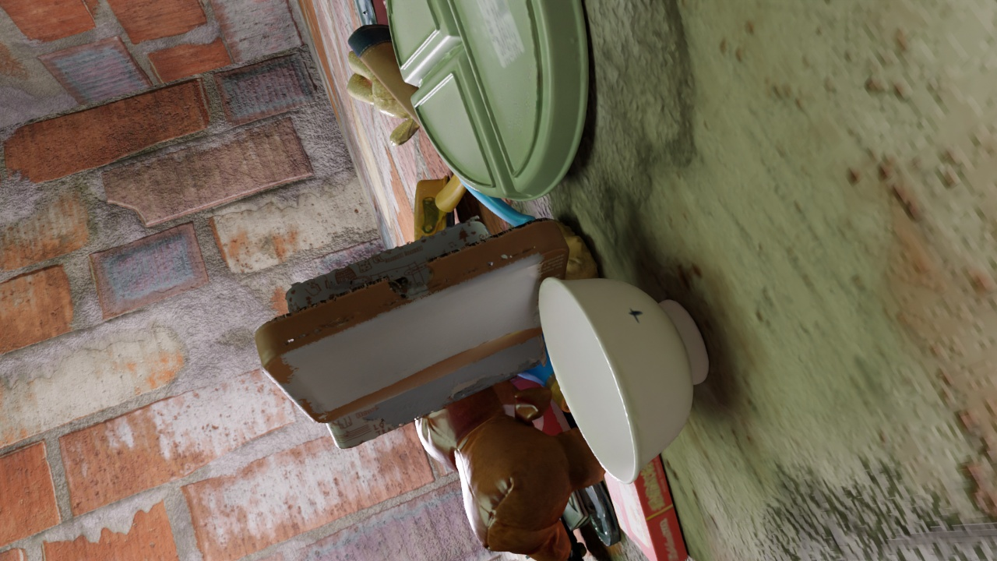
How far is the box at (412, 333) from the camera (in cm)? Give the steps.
Opposite edges: (269, 377), (568, 250)
Physical size ≈ 22.8 cm
Size in pixels = √((568 - 269)² + (377 - 250)²) = 325 px
Focal length ≈ 710 px
Distance from the camera = focal length × physical size / size in pixels = 710 × 22.8 / 325 = 49.8 cm
